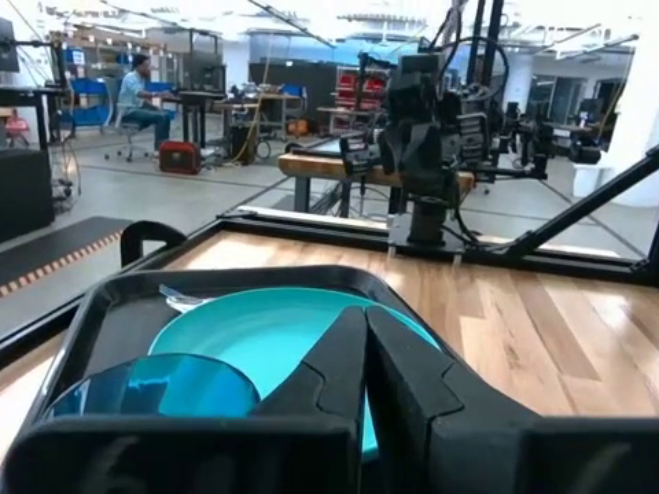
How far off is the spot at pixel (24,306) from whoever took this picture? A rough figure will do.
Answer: About 2.2 m.
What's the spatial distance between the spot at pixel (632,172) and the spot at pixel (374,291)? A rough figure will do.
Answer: About 0.4 m.
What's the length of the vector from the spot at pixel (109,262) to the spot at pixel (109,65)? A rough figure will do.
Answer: About 3.5 m.
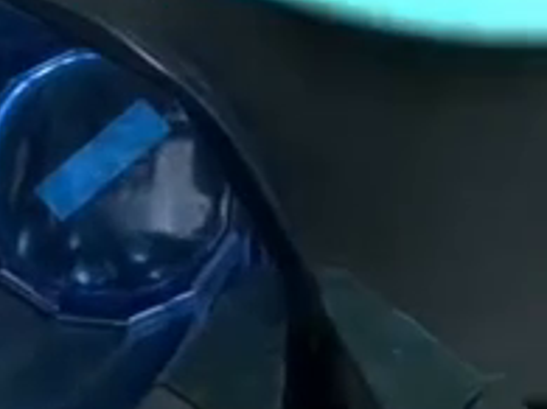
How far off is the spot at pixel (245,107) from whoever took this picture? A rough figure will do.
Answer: About 0.2 m.
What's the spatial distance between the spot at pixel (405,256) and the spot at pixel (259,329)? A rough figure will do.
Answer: About 0.1 m.
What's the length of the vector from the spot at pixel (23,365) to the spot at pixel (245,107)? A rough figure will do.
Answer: About 0.1 m.
